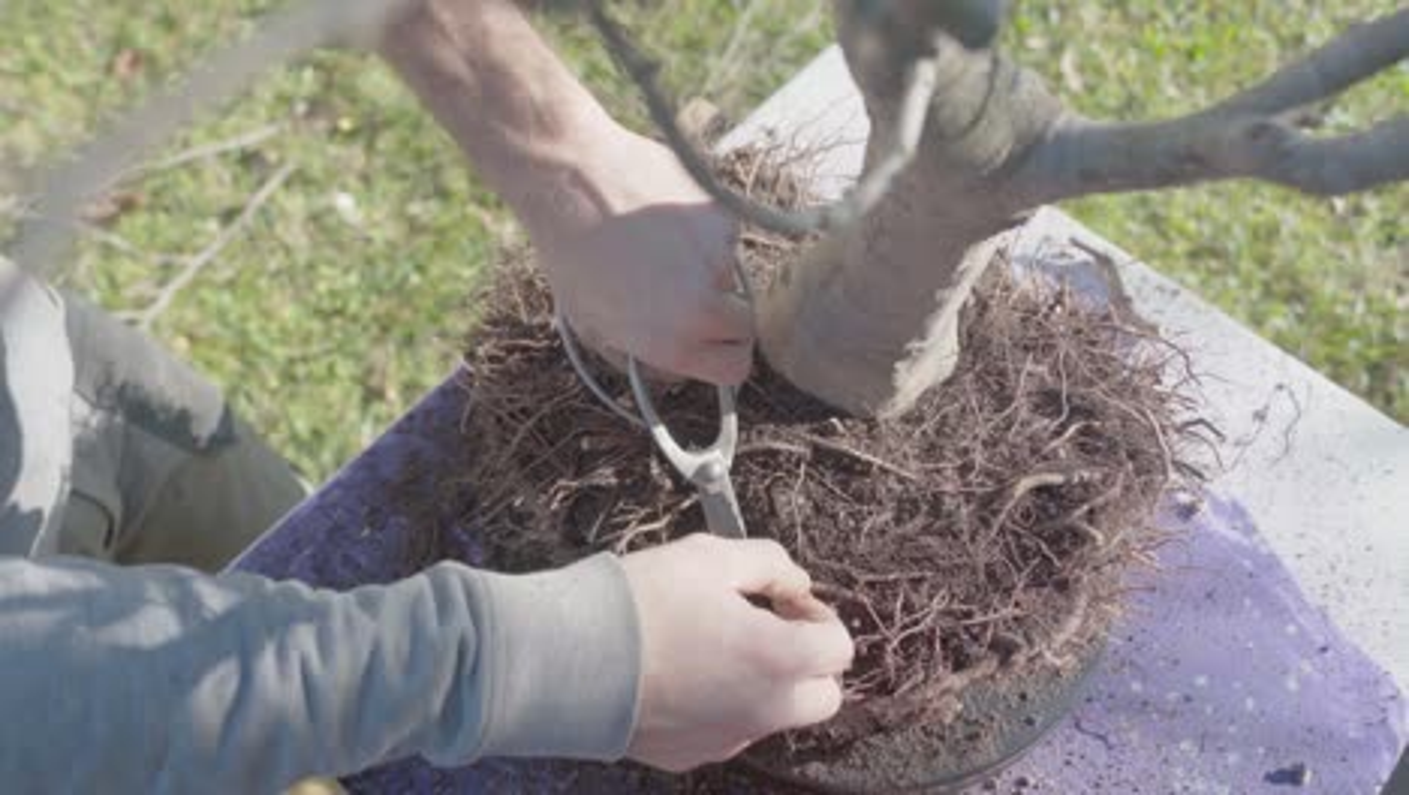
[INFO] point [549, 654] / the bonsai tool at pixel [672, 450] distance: 0.141 meters
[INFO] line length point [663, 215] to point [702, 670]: 0.203 meters
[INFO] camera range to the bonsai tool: 0.998 meters
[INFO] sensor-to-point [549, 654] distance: 0.893 meters
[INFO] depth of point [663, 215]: 0.985 meters
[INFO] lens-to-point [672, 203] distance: 0.988 meters
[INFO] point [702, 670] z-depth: 0.929 meters
